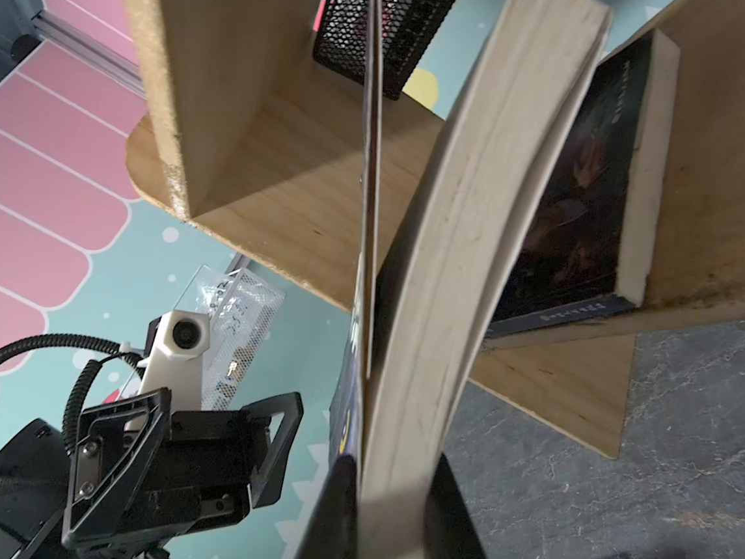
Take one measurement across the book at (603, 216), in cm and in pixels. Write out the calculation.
True size ~ 15.1 cm
Endpoints: (561, 323), (673, 44)
Size in pixels = sqrt((673 - 561)**2 + (323 - 44)**2) = 301 px
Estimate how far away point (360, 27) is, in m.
0.343
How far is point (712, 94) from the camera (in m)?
0.195
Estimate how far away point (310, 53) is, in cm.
38.4
